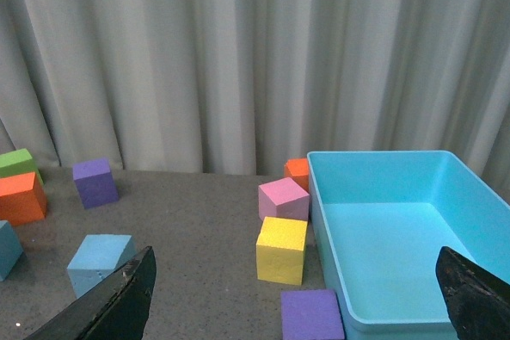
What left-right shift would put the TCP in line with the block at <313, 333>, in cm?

right 4.2 centimetres

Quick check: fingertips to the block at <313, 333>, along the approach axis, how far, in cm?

13.3 centimetres

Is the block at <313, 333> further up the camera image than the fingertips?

no

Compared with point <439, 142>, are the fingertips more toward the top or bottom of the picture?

bottom

